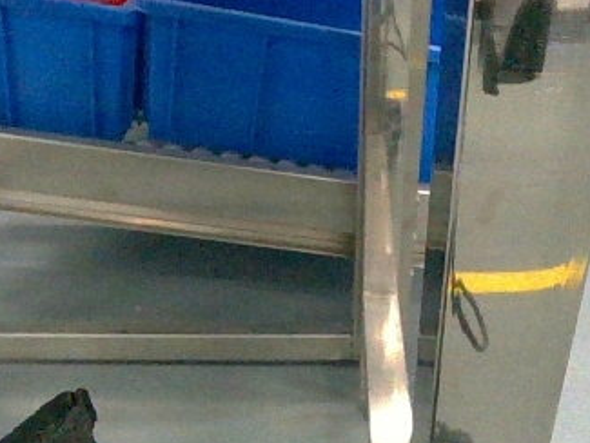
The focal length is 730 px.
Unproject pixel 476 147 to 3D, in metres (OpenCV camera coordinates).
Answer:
(0.044, -0.018, 0.178)

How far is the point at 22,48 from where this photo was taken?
84.0 cm

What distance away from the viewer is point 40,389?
94.2cm

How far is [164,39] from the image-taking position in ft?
2.722

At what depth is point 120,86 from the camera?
33.97 inches

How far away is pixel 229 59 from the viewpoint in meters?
0.839

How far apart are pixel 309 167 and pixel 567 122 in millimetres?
722

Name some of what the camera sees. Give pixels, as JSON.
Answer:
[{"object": "steel post", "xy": [520, 253]}]

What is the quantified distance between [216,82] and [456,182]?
702 mm

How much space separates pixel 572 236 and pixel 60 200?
77.9 centimetres

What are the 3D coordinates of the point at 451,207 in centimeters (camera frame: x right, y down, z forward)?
(4.0, -0.3, 18.7)

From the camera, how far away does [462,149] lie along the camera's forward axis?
179mm

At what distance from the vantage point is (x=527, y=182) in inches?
7.13

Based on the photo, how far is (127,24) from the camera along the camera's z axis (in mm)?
815

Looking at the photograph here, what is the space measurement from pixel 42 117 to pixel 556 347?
79.3cm
